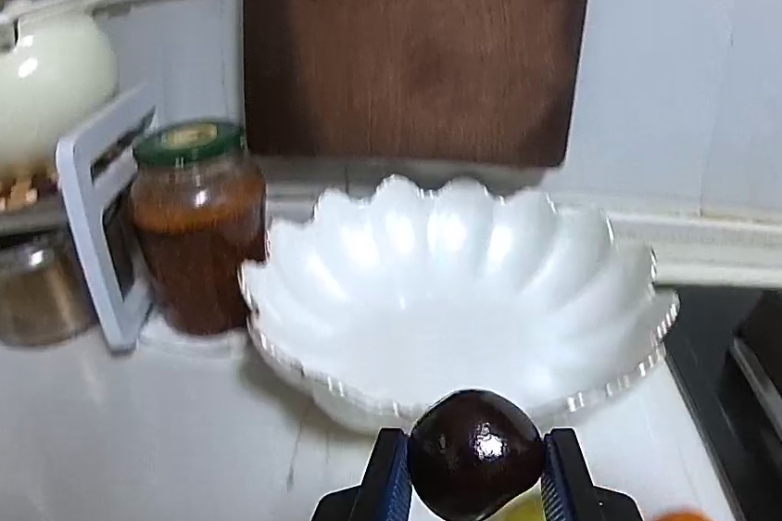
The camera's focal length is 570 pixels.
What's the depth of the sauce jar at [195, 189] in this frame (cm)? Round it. 34 cm
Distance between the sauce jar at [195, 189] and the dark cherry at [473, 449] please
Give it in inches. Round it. 12 in
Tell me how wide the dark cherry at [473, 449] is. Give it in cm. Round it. 3 cm
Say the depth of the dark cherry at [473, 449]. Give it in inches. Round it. 4 in
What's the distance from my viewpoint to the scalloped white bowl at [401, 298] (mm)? 441 mm
